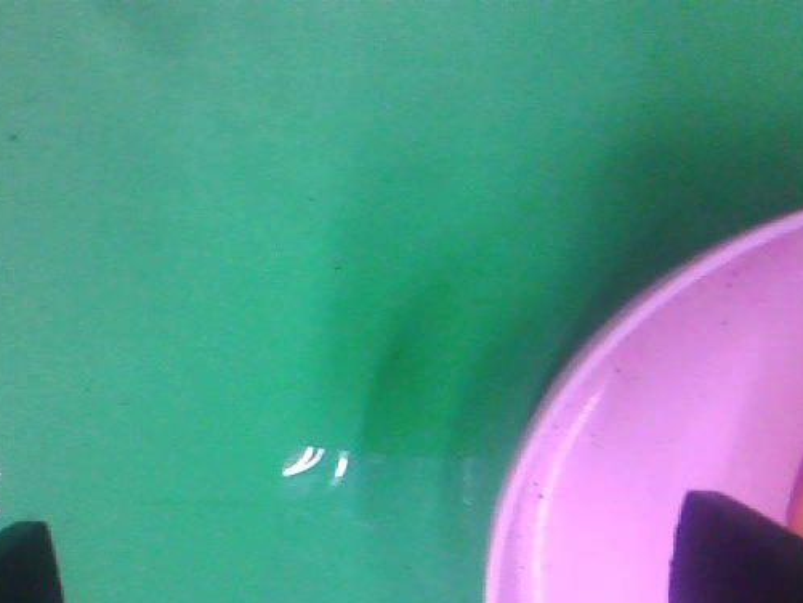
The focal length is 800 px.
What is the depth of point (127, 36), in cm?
21.3
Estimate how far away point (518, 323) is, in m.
0.222
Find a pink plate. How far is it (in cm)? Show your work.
Pixel: (709, 388)
Opposite edges: (530, 431), (785, 509)
Apparent size = sqrt((785 - 530)^2 + (509 - 431)^2) = 267 px
Physical size: about 7.6 cm
Distance = focal length * physical size / apparent size = 800 * 7.6 / 267 = 22.8 cm
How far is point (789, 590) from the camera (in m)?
0.094
